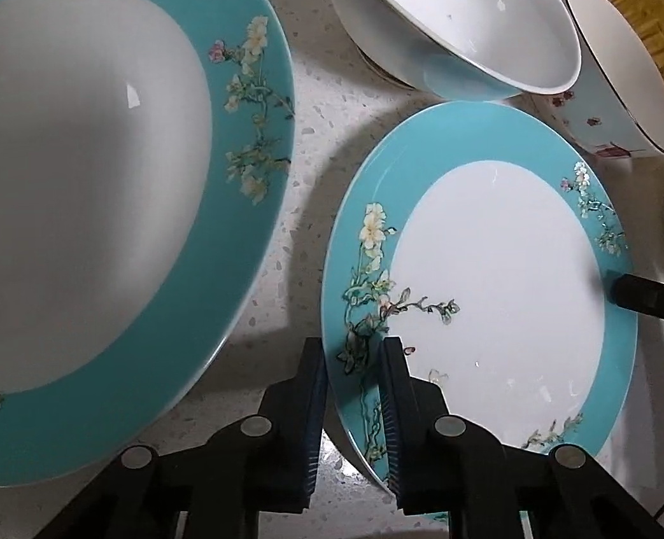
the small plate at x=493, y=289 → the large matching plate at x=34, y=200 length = 7 inches
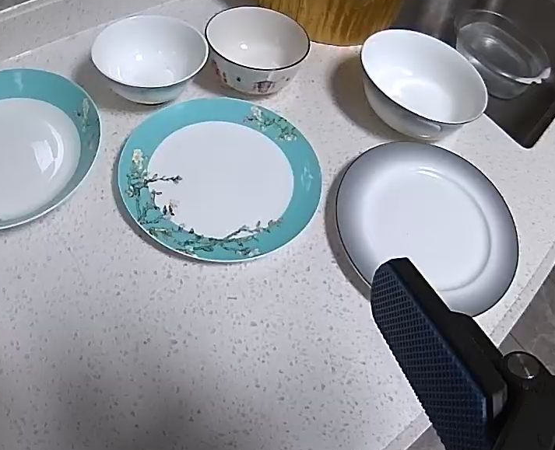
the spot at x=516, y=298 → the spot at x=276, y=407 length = 11 inches
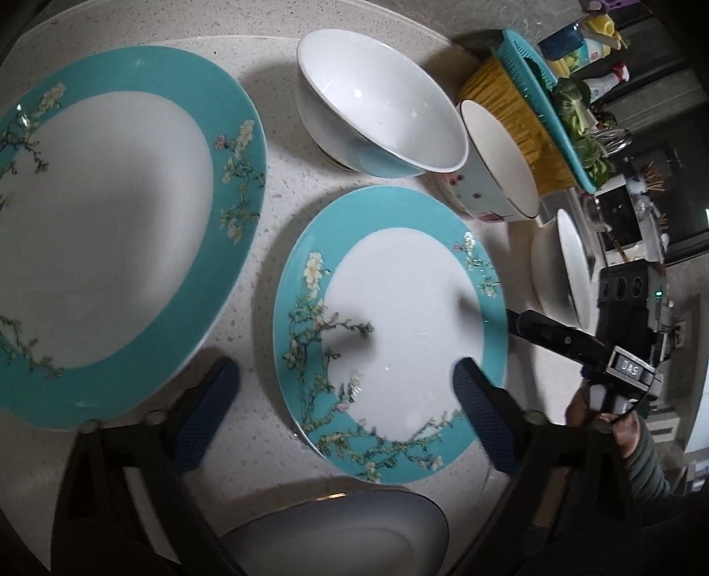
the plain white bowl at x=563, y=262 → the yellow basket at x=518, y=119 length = 8 inches
